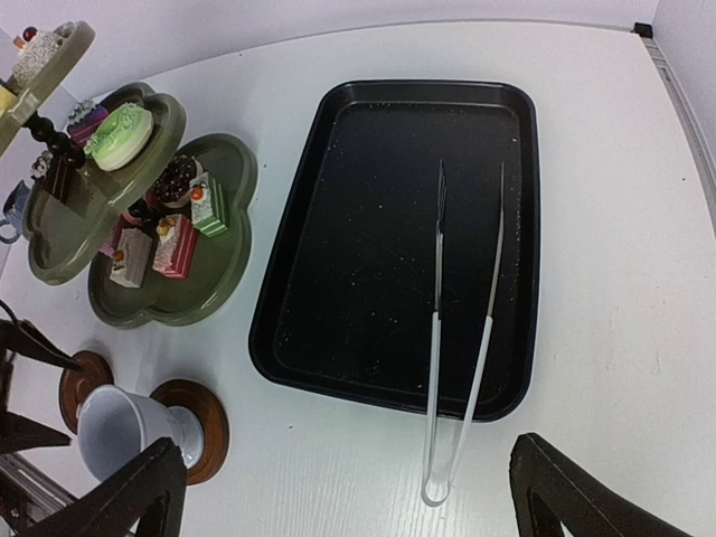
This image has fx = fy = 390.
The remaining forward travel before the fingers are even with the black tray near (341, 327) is 22.3cm.
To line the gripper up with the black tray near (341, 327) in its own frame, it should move 0.4cm left and 11.1cm down.
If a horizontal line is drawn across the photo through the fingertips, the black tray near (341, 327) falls above it.
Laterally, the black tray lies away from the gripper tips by 0.4cm left.
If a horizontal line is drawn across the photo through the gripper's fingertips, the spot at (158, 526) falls below it.
